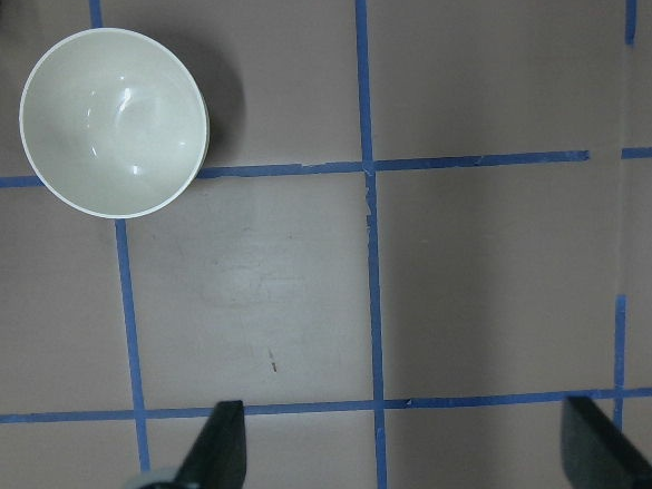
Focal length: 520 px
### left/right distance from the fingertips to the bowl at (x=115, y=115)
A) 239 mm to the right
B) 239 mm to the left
B

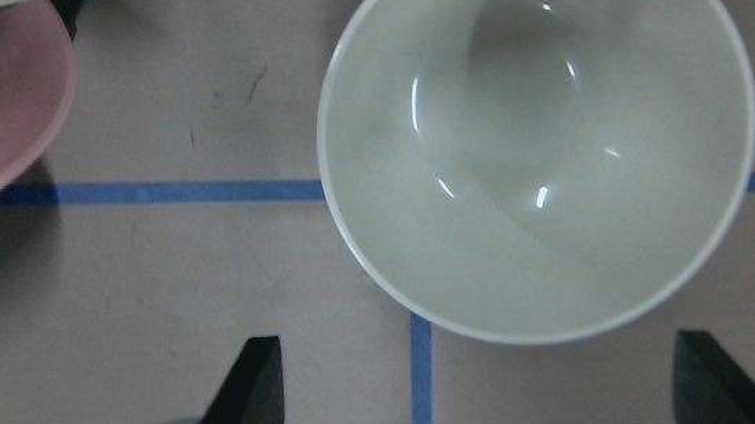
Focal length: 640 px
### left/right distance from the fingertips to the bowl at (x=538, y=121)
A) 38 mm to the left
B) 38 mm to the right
B

